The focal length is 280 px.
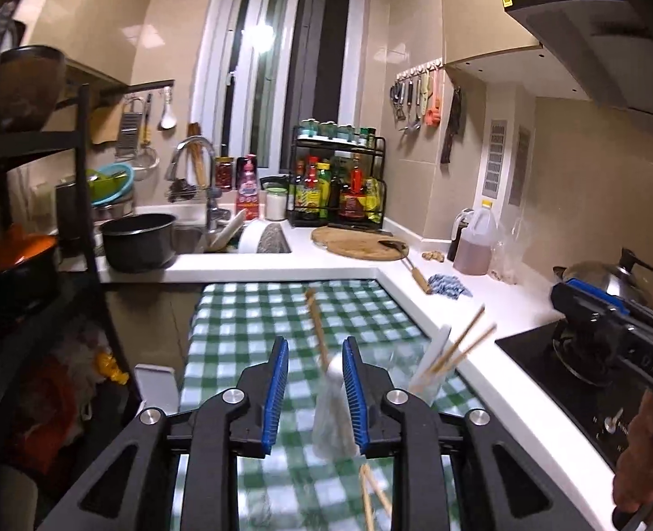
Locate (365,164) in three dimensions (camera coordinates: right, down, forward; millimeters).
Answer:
(185, -467, 1214)

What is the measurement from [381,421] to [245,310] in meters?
0.569

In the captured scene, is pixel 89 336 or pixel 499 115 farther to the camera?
pixel 499 115

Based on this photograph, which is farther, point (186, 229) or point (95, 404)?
point (186, 229)

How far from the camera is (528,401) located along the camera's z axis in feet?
1.040

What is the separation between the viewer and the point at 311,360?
0.473m

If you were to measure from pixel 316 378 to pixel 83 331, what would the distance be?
28.14 inches

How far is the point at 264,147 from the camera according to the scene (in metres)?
1.200

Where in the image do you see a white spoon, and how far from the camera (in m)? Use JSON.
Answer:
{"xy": [335, 369], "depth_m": 0.236}

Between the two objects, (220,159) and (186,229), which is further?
(220,159)

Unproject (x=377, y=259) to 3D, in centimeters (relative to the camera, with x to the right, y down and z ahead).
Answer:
(15.5, -1.8, 83.3)

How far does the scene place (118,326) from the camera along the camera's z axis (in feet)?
2.113

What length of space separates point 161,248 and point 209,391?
0.398 metres

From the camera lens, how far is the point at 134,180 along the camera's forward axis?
94.4 cm

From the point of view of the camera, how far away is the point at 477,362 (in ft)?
1.358

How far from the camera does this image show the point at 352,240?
94.2 cm

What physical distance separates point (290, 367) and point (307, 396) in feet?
0.228

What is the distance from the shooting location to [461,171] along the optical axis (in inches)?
33.99
